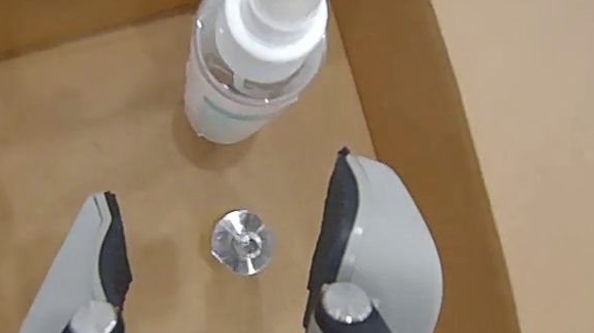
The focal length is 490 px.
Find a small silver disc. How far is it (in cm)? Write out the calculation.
Pixel: (242, 239)
Opposite edges: (242, 209), (242, 276)
Apparent span = 276 - 209 = 67 px
Actual span ≈ 3.1 cm
Depth = focal length × actual span / apparent span = 490 × 3.1 / 67 = 22.7 cm
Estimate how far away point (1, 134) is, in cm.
22.3
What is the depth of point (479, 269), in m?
0.197
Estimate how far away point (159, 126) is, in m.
0.232
